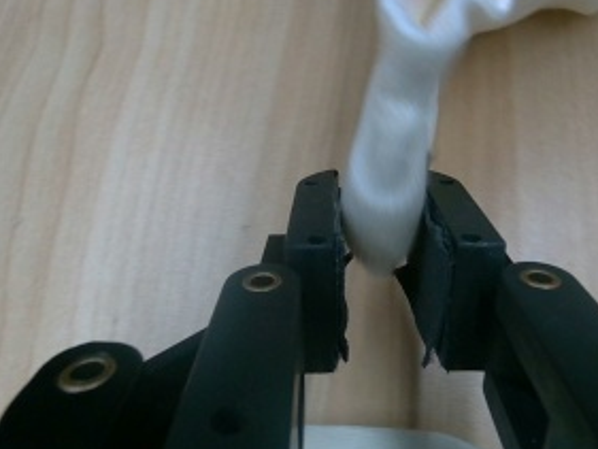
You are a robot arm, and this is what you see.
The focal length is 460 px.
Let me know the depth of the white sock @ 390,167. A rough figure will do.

Maybe 9cm.

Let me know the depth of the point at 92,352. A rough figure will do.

Maybe 6cm.

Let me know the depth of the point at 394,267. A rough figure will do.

Maybe 10cm.

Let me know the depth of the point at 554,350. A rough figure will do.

Maybe 6cm.

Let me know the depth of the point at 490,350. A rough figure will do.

Maybe 8cm.

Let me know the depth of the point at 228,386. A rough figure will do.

Maybe 6cm.

